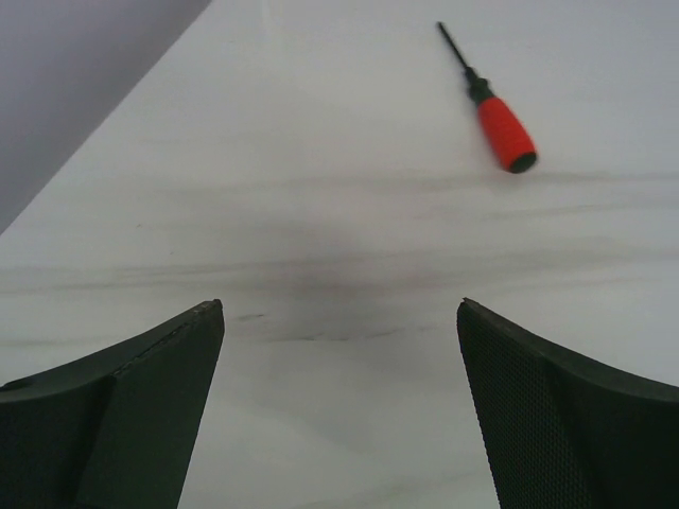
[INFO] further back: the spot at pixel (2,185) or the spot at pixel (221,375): the spot at pixel (2,185)
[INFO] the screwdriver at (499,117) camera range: 28.1 cm
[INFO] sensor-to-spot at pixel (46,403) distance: 6.9 cm
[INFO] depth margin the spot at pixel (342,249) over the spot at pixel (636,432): 20.2 cm
